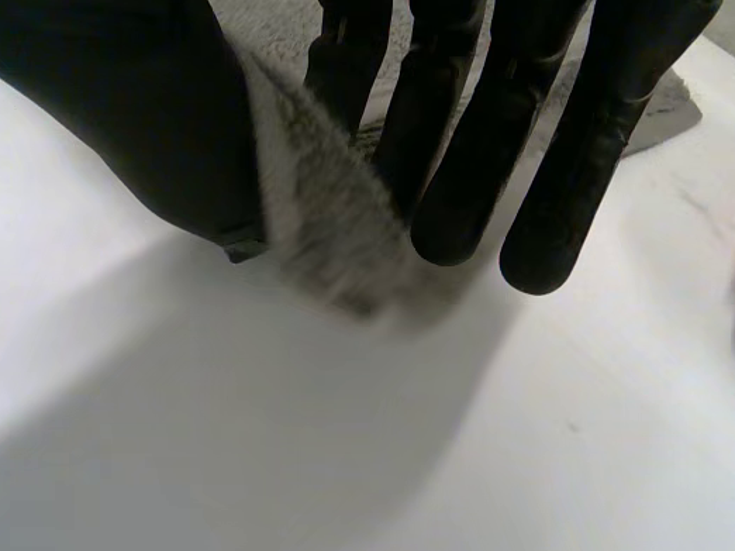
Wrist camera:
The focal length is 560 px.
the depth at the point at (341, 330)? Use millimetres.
149 millimetres
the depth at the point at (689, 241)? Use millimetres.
259 millimetres
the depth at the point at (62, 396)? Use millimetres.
115 millimetres
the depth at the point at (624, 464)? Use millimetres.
161 millimetres
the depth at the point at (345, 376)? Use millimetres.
142 millimetres
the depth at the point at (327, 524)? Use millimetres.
119 millimetres
